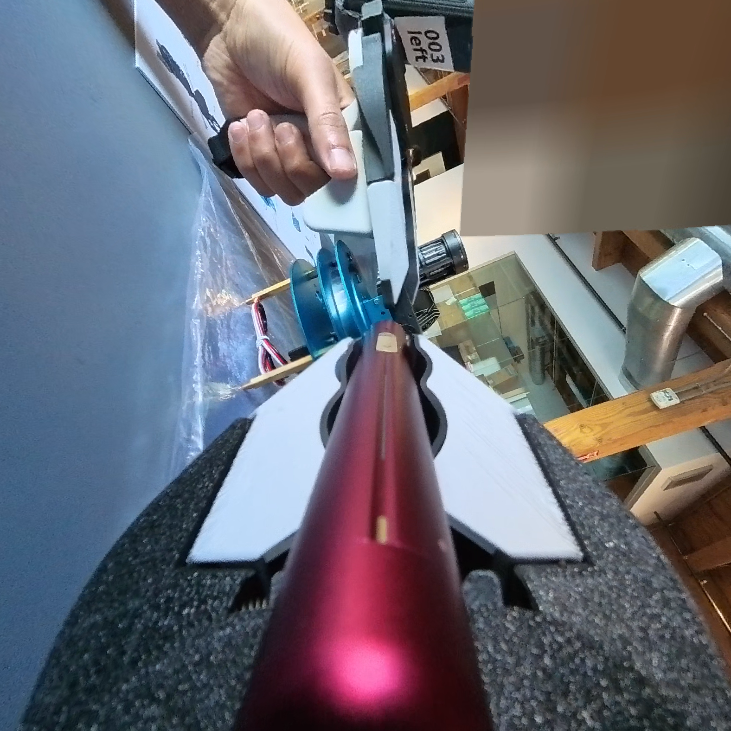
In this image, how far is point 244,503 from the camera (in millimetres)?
72

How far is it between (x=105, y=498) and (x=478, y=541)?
0.109 metres

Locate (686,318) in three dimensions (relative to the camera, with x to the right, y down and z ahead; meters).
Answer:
(2.382, -0.339, 2.620)

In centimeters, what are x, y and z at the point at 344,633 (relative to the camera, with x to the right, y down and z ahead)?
(-0.2, 3.0, 4.0)

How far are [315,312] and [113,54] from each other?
18.4 centimetres

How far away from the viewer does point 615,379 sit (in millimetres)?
4044

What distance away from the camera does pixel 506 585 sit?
6.0 cm

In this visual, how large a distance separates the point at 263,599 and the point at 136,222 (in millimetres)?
179

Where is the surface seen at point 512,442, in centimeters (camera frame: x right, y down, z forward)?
(3.4, 1.8, 8.3)

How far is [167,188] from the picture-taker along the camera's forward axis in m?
0.218

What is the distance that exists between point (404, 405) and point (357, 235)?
15.2 cm

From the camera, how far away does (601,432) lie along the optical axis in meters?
2.400

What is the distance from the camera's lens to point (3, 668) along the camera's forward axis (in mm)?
80

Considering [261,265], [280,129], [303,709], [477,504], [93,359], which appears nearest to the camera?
[303,709]

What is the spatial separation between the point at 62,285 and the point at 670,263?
341.1cm

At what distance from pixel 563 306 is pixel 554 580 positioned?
545.6cm

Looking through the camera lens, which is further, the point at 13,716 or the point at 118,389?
the point at 118,389

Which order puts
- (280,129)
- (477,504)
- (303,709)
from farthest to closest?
(280,129)
(477,504)
(303,709)

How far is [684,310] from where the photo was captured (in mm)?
2542

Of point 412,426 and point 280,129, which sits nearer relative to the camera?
point 412,426

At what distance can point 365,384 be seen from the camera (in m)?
0.095

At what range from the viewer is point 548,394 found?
15.515 ft
